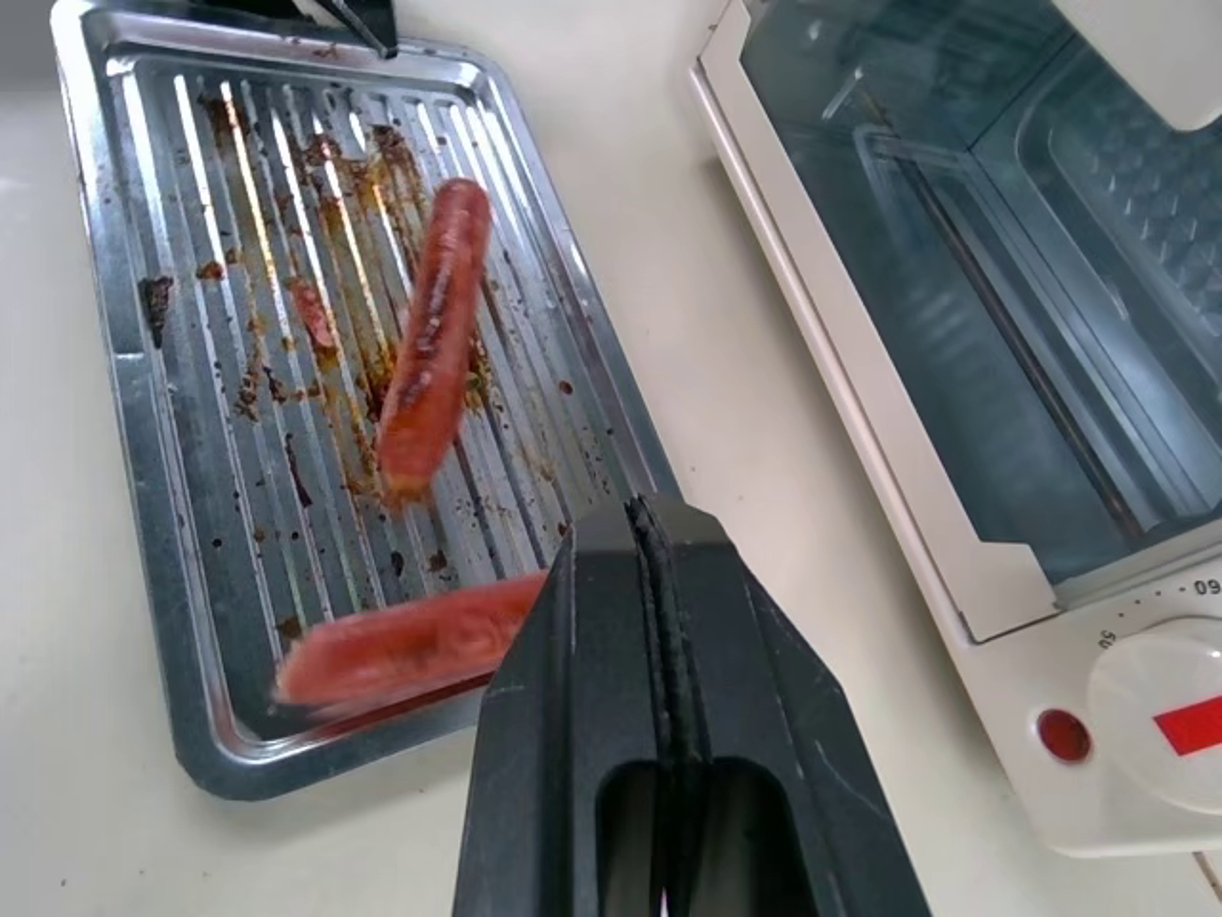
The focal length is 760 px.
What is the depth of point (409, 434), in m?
0.207
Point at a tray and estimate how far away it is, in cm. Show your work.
Location: (260, 157)
Edge pixels: (120, 406), (605, 322)
Size in pixels = √((605 − 120)² + (406 − 322)²) = 492 px
Real size ≈ 15.7 cm
Depth = focal length × real size ÷ size in pixels = 760 × 15.7 ÷ 492 = 24.3 cm
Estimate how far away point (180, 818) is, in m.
0.173
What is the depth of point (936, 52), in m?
0.345
